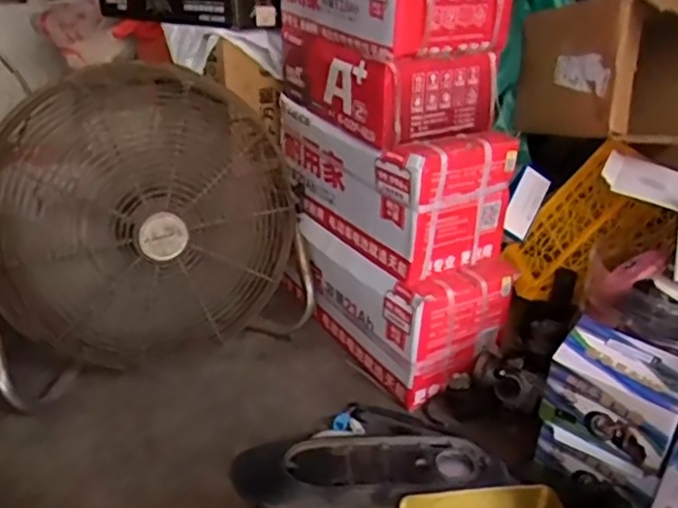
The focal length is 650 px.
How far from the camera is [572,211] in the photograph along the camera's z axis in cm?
109.2

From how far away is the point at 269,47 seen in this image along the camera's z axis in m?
1.15

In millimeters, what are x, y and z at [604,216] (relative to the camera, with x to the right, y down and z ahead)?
(431, -61, 1034)

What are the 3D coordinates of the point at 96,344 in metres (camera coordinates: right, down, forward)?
(-0.351, 0.131, 0.951)

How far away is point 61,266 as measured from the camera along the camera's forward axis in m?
0.89

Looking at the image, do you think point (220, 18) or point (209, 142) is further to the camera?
point (220, 18)

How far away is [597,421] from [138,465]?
0.62 metres

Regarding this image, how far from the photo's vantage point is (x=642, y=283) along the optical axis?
0.89 m

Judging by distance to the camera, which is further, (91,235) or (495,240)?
(495,240)

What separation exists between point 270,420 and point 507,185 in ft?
1.74

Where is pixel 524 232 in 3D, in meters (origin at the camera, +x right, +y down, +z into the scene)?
(0.323, -0.038, 1.117)

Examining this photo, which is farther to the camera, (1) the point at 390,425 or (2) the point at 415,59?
(1) the point at 390,425

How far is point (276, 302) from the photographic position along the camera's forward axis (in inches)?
50.67

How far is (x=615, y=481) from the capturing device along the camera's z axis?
84.3cm

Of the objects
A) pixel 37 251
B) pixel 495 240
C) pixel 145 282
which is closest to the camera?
pixel 37 251

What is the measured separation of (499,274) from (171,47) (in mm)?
737

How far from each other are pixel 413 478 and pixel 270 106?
0.72m

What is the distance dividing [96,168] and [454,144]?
0.50m

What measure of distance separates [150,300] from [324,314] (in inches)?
14.01

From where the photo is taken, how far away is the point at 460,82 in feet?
3.11

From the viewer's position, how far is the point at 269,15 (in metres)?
1.14

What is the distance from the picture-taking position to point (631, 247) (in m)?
1.07

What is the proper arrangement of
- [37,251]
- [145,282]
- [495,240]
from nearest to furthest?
[37,251], [145,282], [495,240]
